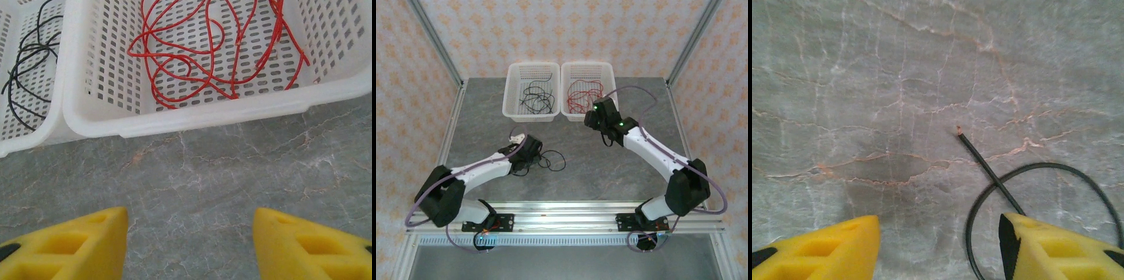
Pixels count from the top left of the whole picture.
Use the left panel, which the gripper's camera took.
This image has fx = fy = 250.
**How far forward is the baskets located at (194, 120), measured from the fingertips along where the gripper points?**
96 millimeters in the pointing direction.

